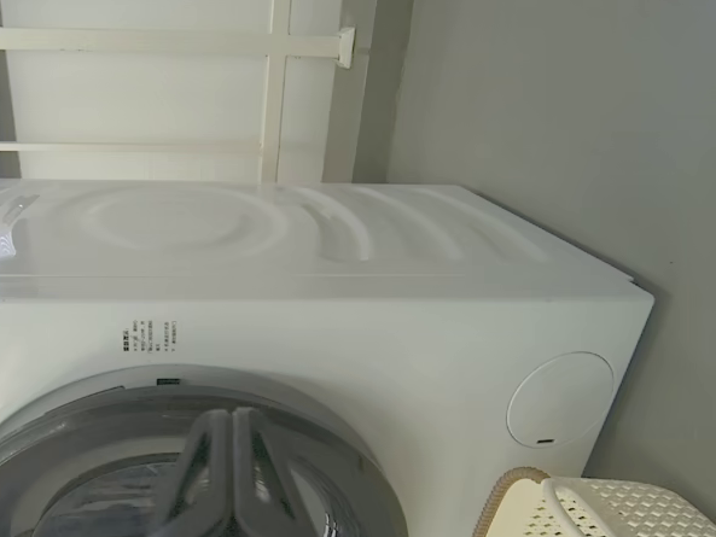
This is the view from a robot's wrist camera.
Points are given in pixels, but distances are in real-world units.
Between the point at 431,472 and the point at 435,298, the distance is 16.6 centimetres.
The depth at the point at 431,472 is 54.9 centimetres.
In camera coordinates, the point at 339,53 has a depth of 118.1 centimetres.
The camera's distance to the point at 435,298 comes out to 49.7 centimetres.
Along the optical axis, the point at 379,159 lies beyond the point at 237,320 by 75.6 centimetres.
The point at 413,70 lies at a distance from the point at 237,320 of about 80.0 centimetres.
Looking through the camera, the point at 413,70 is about 113.0 centimetres away.
